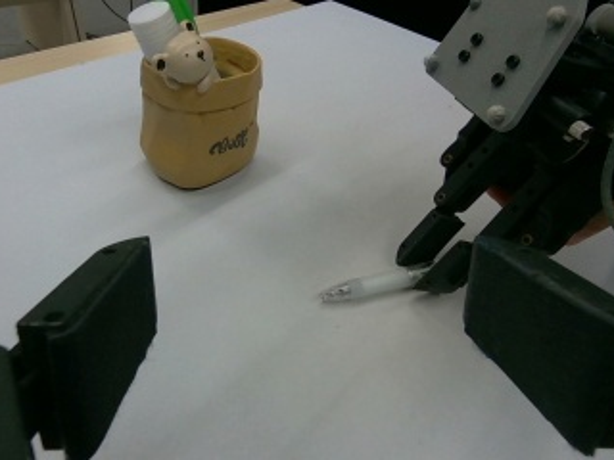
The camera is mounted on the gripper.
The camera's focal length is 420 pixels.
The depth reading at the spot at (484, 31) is 6.8 in.
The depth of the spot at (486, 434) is 7.8 in.
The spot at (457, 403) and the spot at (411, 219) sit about 5.2 in from each other.
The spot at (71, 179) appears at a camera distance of 10.8 in.
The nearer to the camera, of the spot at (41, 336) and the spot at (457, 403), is the spot at (41, 336).
